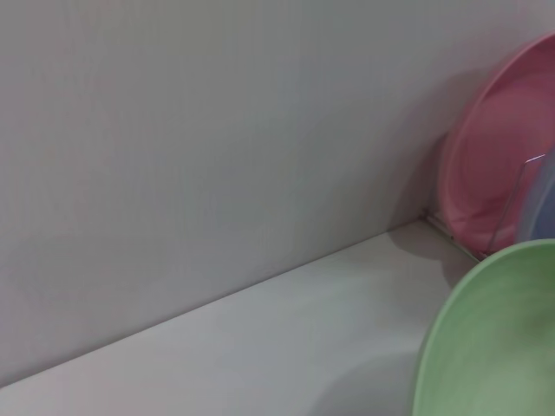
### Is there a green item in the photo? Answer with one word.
Yes

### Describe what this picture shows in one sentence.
Pink, blue and green plates or bowls, with part of a thin wire rack, stand at the right side of a plain white surface beside a pale wall.

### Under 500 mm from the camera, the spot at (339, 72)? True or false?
True

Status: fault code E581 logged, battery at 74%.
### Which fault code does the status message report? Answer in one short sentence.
The fault code is E581.

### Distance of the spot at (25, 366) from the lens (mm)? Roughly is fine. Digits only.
388

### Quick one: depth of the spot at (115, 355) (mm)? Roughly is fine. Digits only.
411

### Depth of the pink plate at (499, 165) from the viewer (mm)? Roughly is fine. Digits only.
470

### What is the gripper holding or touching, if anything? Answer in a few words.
Nothing; no gripper is visible

